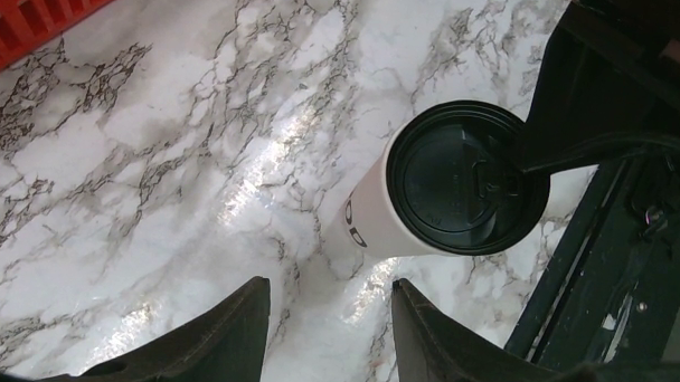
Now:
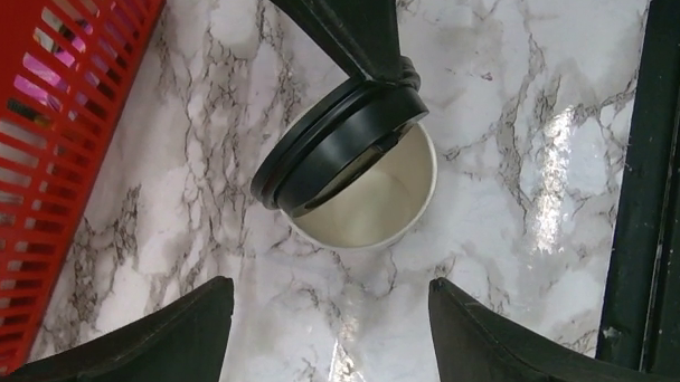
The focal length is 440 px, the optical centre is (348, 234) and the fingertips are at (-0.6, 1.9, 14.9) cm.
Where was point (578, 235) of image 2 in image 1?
[500, 303]
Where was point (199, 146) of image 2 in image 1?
[234, 54]
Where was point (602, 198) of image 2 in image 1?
[524, 284]
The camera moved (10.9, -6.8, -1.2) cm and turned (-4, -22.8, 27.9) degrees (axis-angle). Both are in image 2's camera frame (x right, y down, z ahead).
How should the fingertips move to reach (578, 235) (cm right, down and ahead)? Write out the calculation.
Match in image 1: (500, 303)
Lens distortion: small
Corrected for the turn = (500, 303) rotated by (4, 22.8, -27.9) degrees = (746, 137)
Shift in x = 746 - 578 = 168 px
Pixels from centre = 746 - 348 = 398 px
Depth = (focal length · move right - pixels from centre · move ahead) / shift = (440 · 10.9 - 398 · (-1.2)) / 168 = (4796 - (-477.6)) / 168 = 5273.6 / 168 = 31.4 cm
Right of the camera ≈ 16.6 cm
Down from the camera ≈ 0.1 cm
From the fingertips = (right, down, depth) - fingertips = (16.6, 0.1, 31.4) - (-0.6, 1.9, 14.9) = (17.2, -1.8, 16.5) cm
Between the fingers? no
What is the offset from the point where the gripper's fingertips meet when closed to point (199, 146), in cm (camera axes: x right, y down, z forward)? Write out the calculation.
Match in image 1: (234, 54)
Lens distortion: small
Corrected for the turn = (234, 54) rotated by (4, 22.8, -27.9) degrees = (329, 61)
Shift in x = 329 - 199 = 130 px
Pixels from centre = 329 - 348 = -19 px
Depth = (focal length · move right - pixels from centre · move ahead) / shift = (440 · 10.9 - (-19) · (-1.2)) / 130 = (4796 - 22.8) / 130 = 4773.2 / 130 = 36.7 cm
Right of the camera = (x - centre x) · depth / focal length = (199 - 348) · 36.7 / 440 = -12.4 cm
Down from the camera = (y - centre y) · depth / focal length = (146 - 234) · 36.7 / 440 = -7.3 cm
From the fingertips = (right, down, depth) - fingertips = (-12.4, -7.3, 36.7) - (-0.6, 1.9, 14.9) = (-11.8, -9.2, 21.8) cm
Between the fingers? no
